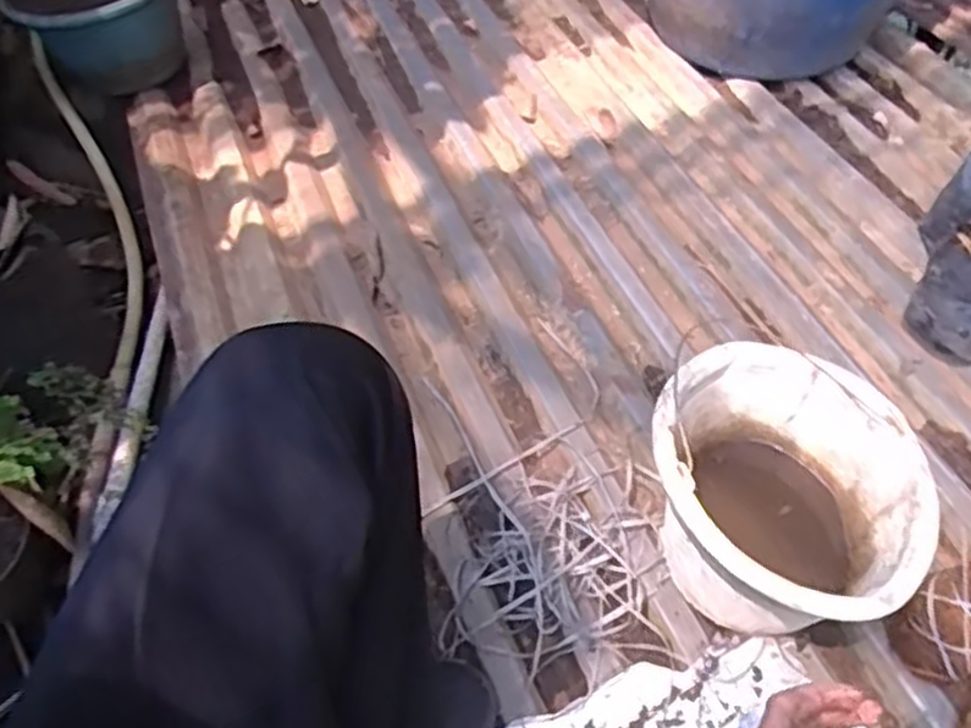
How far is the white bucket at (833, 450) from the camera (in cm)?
75.9
